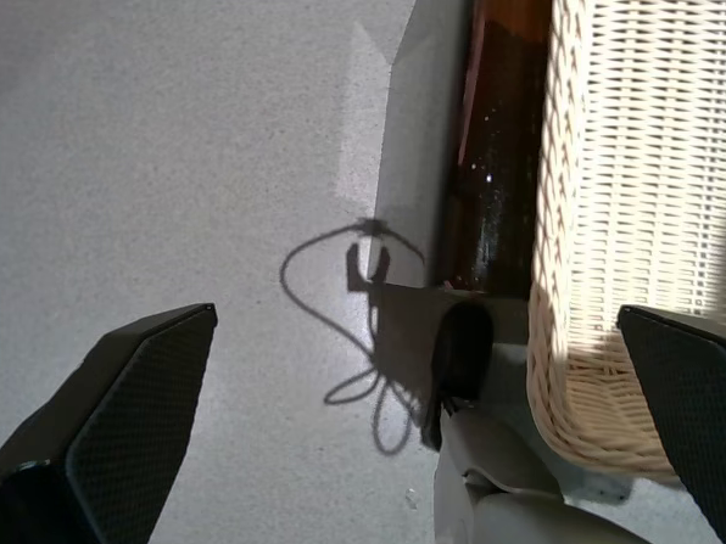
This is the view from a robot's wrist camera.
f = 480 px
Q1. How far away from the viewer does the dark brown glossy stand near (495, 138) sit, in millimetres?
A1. around 257 millimetres

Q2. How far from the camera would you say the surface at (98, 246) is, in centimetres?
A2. around 59.6 centimetres

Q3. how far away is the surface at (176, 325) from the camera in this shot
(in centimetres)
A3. around 9.2 centimetres

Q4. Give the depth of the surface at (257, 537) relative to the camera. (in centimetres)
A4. around 61.3 centimetres

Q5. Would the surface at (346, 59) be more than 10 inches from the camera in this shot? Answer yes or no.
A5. yes

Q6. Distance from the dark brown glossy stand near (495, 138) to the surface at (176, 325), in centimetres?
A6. around 21.4 centimetres

